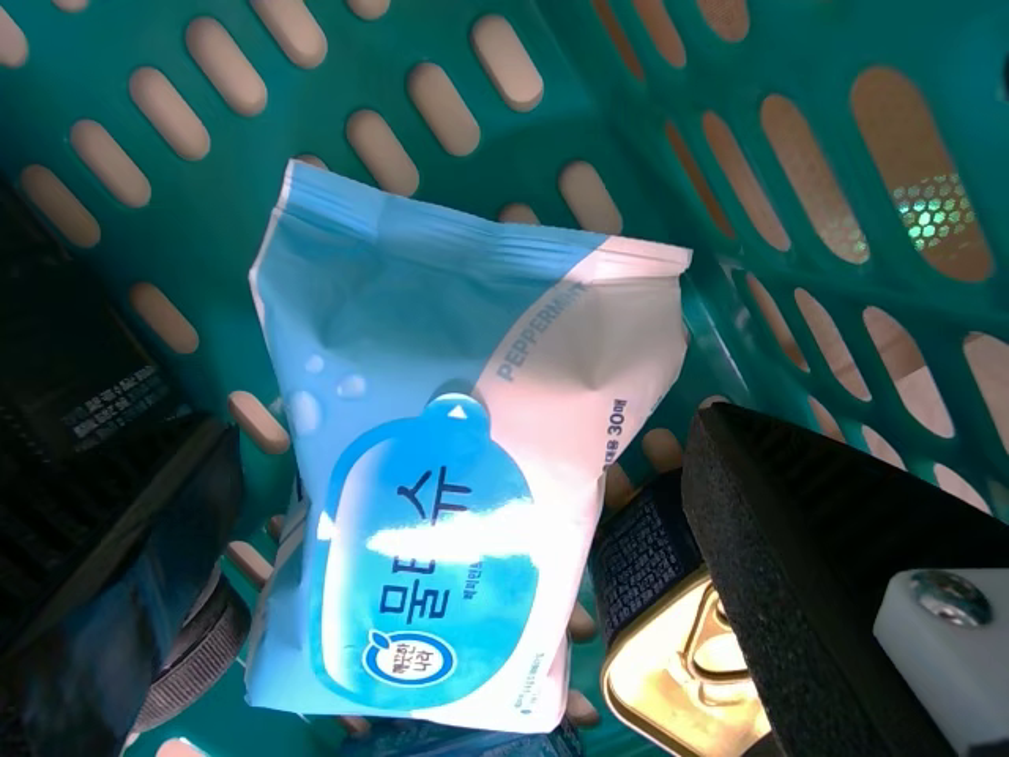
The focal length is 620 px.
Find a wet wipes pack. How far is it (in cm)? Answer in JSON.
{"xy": [424, 551], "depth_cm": 12.2}
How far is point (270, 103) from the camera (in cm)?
14.5
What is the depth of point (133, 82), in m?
0.142
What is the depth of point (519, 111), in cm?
14.6
